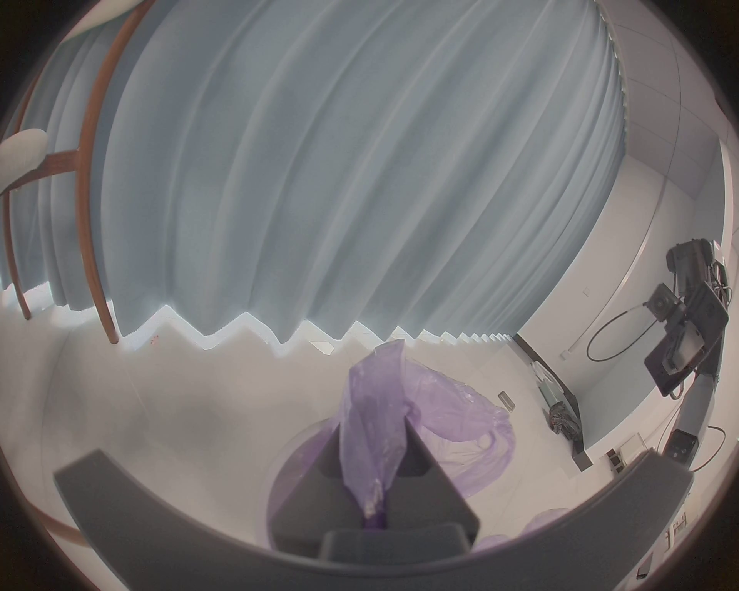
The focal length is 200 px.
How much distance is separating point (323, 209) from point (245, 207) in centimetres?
14.7

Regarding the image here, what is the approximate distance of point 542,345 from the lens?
1751mm

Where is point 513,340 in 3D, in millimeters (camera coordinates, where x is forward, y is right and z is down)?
(1958, 1646, 505)

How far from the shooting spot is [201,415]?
27.7 cm

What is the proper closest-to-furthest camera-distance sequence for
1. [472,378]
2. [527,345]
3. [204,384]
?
[204,384] → [472,378] → [527,345]

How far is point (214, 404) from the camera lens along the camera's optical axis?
30.9cm

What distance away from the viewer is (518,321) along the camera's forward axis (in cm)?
166.7

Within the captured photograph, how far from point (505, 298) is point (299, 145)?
132.8cm

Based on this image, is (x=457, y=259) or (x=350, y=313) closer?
(x=350, y=313)

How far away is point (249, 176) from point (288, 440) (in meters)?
0.504

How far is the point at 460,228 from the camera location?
1.777 ft

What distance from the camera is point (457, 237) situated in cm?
55.2

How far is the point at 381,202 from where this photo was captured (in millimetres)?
443

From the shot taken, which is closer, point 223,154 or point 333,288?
point 223,154

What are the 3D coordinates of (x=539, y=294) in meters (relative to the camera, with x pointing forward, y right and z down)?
(1.473, 1.530, -0.023)

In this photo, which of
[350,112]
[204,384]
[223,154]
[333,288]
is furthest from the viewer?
[333,288]

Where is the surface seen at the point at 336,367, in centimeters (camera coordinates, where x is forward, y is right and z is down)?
(57.2, -9.9, 21.0)

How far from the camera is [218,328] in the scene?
1.393ft

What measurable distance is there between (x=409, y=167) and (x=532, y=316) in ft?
7.641

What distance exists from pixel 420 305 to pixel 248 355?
636 millimetres

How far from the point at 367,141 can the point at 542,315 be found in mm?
2475

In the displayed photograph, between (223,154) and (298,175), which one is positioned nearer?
(223,154)

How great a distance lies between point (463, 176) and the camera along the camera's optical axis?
0.482 m
